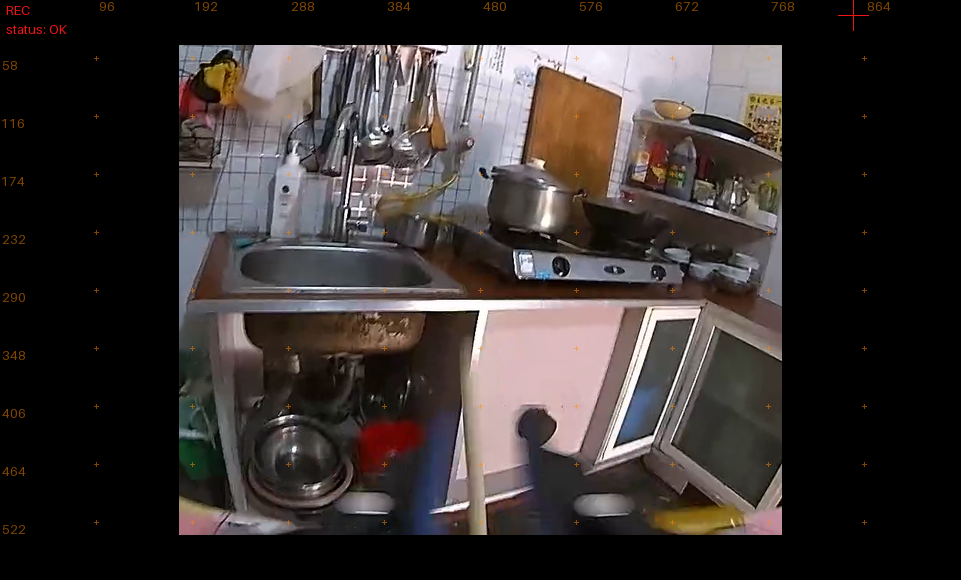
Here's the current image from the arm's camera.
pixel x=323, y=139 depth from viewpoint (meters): 1.2
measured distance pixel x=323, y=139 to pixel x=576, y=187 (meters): 1.0
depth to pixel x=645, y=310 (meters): 1.3
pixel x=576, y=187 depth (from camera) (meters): 1.7
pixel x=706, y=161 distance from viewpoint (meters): 1.7
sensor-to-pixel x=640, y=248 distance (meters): 1.4
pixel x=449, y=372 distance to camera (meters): 1.1
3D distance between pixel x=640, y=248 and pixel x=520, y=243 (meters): 0.5
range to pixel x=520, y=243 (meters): 1.2
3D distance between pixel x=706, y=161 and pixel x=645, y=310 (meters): 0.9
